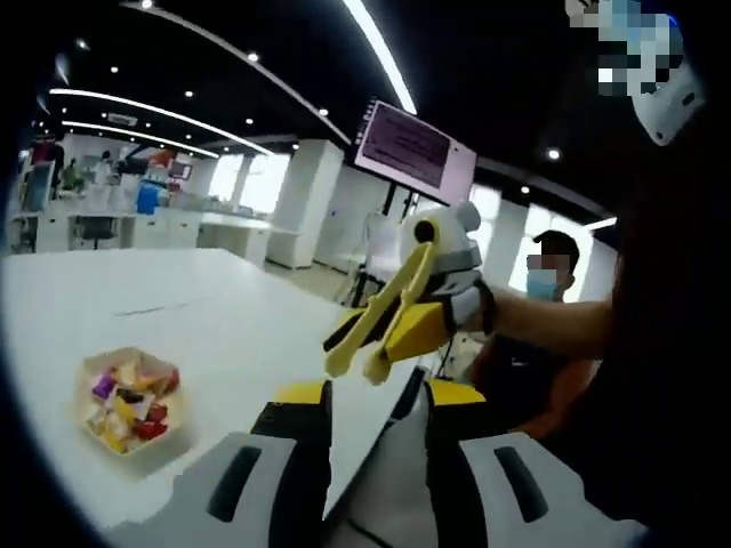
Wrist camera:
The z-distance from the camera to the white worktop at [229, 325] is 50.1 cm.
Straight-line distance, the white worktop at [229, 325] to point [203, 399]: 26.2 cm.
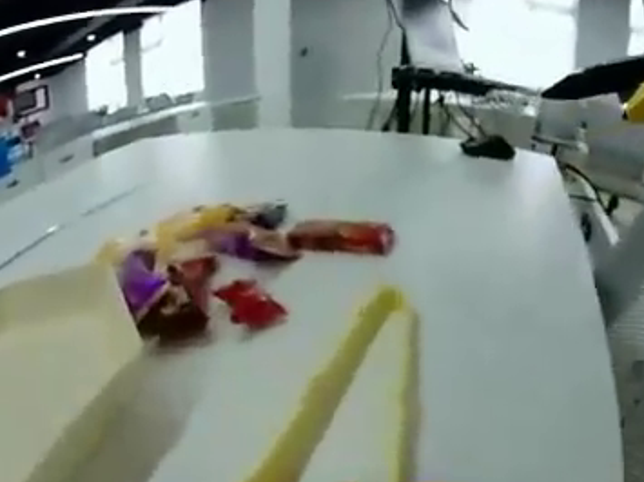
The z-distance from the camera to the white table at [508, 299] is 20.8 cm.
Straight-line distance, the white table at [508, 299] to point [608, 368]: 7.5 cm.
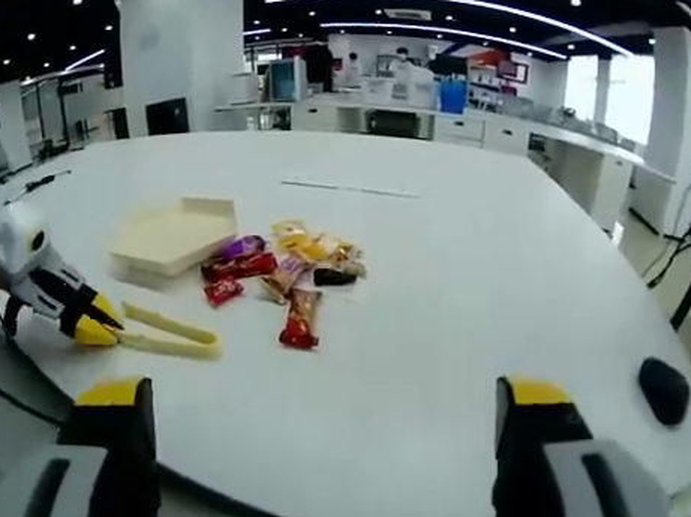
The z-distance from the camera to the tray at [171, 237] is 43.5 cm.
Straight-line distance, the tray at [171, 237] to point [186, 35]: 295.0 cm.
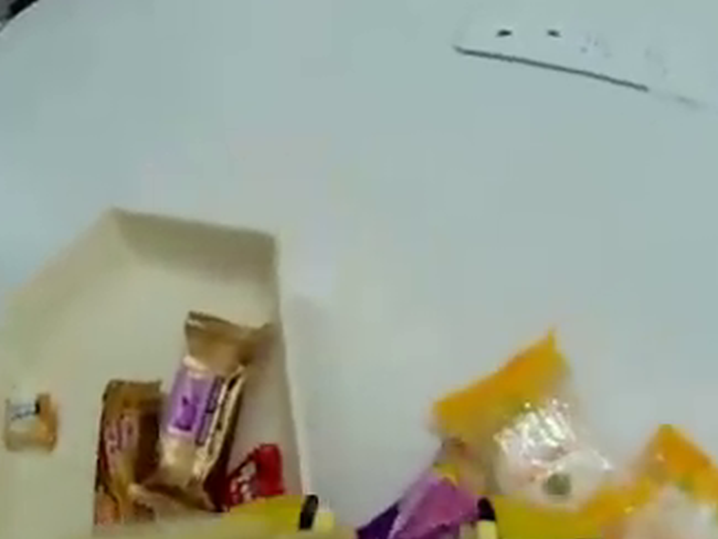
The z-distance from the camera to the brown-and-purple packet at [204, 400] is 16.1 cm.
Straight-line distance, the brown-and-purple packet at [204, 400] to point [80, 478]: 9.1 cm.
